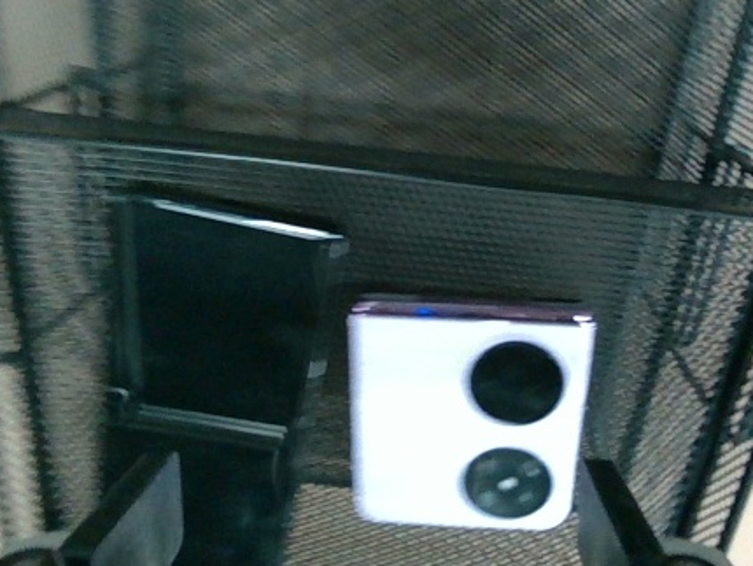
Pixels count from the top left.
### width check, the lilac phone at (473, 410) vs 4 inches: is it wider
Nope.

